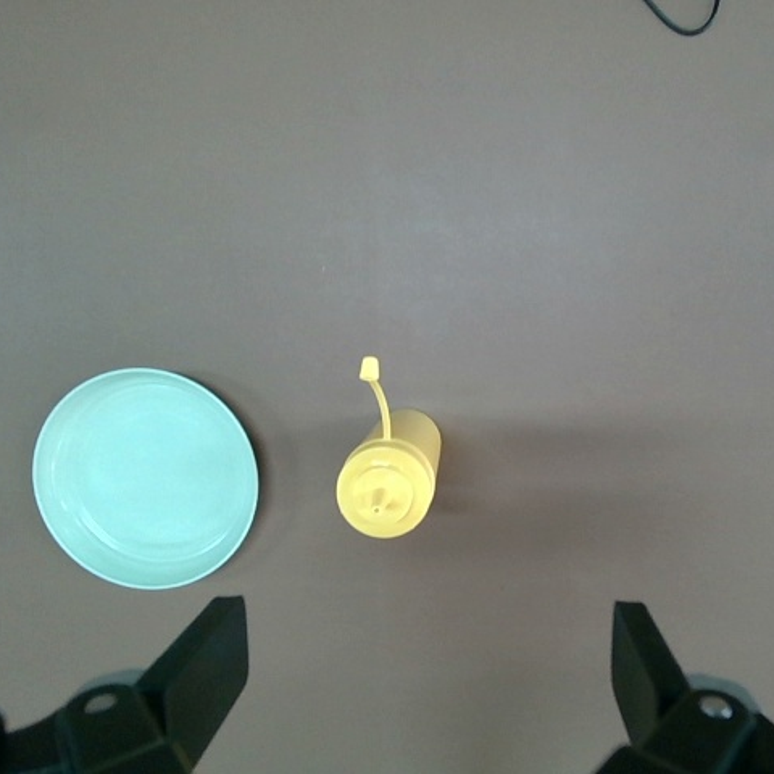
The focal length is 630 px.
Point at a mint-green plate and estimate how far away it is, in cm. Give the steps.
Position in the image: (144, 468)
Edges: (34, 478), (257, 478)
Apparent size = 257 - 34 = 223 px
Actual size ~ 19.4 cm
Depth = focal length * actual size / apparent size = 630 * 19.4 / 223 = 54.8 cm
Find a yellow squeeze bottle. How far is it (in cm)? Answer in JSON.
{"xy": [387, 476], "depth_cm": 39.3}
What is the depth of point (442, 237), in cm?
54.5
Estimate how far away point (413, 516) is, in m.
0.403
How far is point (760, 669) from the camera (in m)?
0.587
